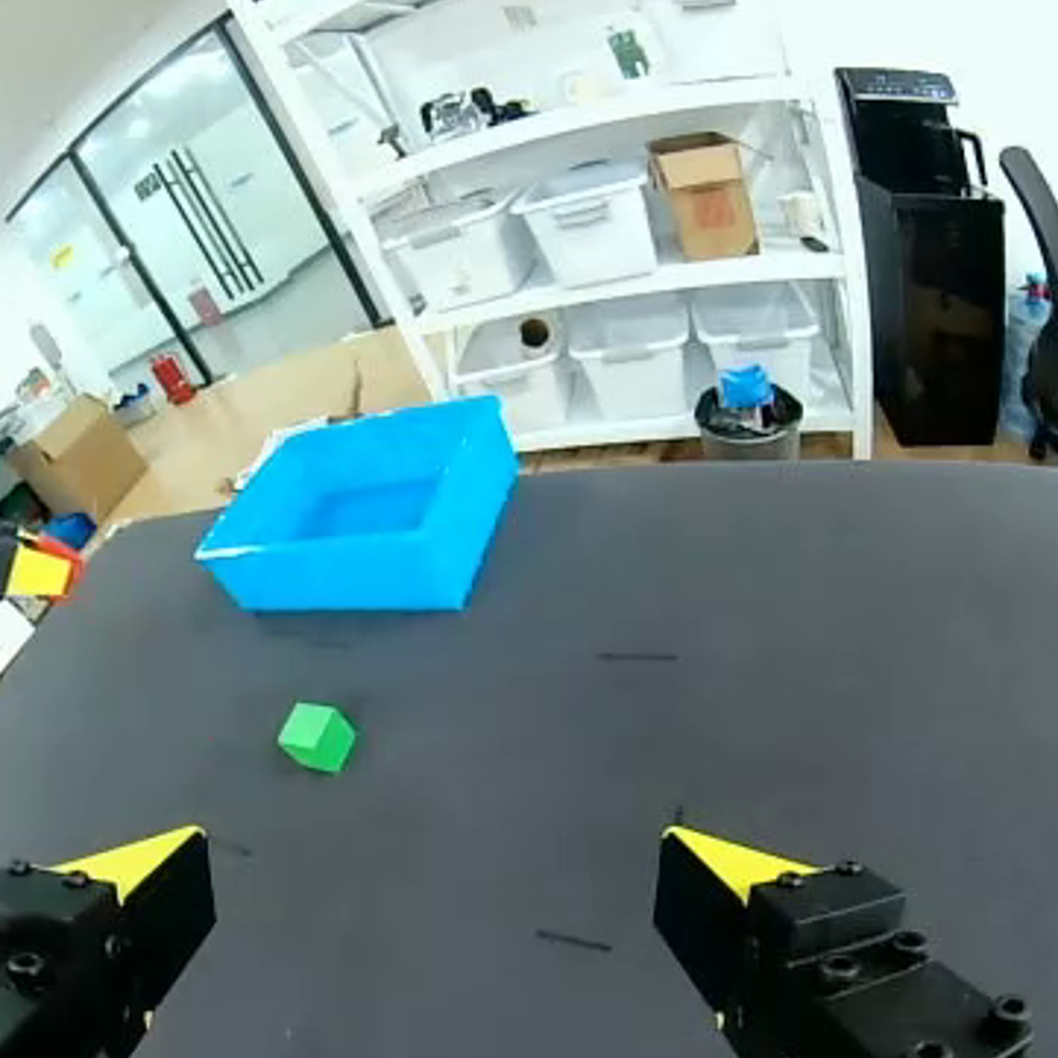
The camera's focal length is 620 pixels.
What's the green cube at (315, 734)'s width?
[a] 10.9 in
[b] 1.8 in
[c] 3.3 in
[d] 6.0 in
[b] 1.8 in

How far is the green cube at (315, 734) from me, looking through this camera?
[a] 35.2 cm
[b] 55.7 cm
[a] 35.2 cm

